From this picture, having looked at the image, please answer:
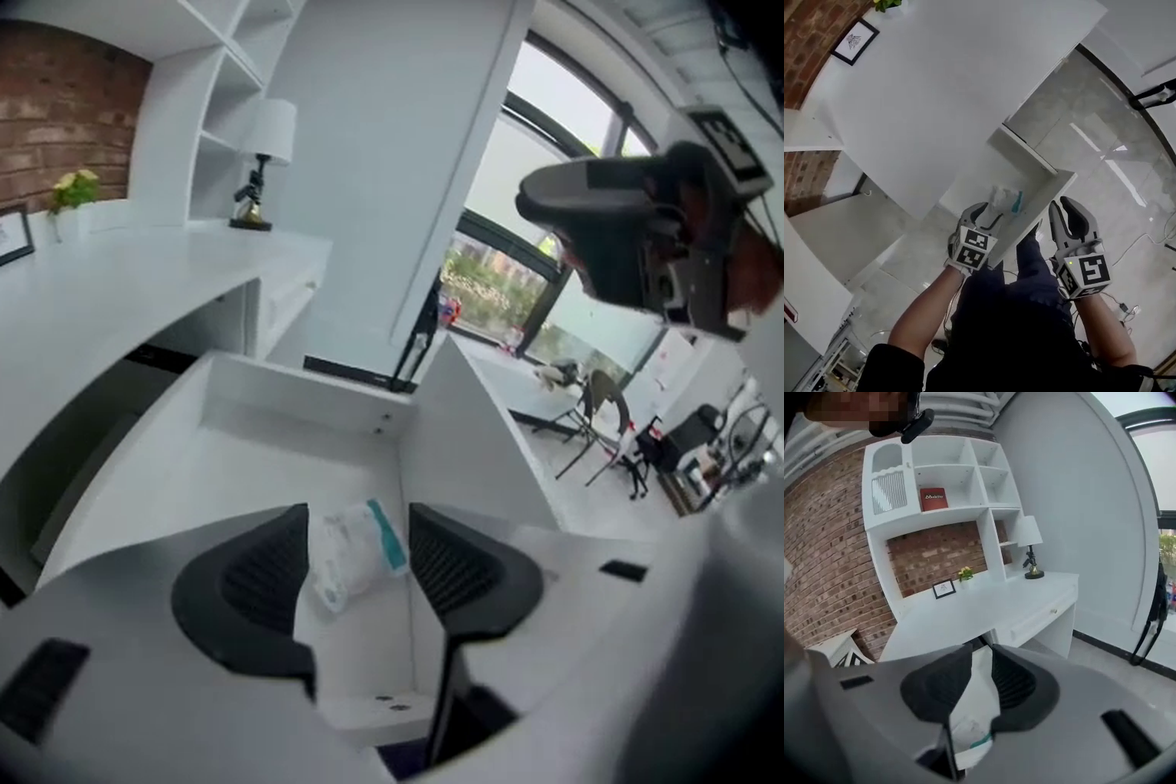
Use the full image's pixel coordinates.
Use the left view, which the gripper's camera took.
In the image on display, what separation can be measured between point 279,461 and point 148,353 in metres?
0.293

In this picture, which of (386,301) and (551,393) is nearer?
(386,301)

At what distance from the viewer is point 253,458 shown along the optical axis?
24.8cm

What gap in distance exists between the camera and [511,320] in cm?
173.2

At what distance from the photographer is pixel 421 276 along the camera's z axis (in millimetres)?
1107

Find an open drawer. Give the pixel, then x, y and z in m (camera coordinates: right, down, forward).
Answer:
(284, 399), at (-0.150, 0.012, 0.300)

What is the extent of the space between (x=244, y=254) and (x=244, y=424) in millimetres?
237

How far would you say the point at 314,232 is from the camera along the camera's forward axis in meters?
0.904

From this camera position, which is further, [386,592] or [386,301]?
[386,301]

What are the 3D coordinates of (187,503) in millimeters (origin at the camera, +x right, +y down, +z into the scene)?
(-210, 120, 173)

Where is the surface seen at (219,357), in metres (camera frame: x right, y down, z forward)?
(-0.222, -0.046, 0.250)

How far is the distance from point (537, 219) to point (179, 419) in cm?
37.8

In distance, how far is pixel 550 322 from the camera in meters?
1.707

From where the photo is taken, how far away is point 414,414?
0.336 metres

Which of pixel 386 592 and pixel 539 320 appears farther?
pixel 539 320

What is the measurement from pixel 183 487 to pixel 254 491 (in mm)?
83

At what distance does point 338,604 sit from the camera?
0.534 feet

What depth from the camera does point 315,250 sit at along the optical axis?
19.65 inches
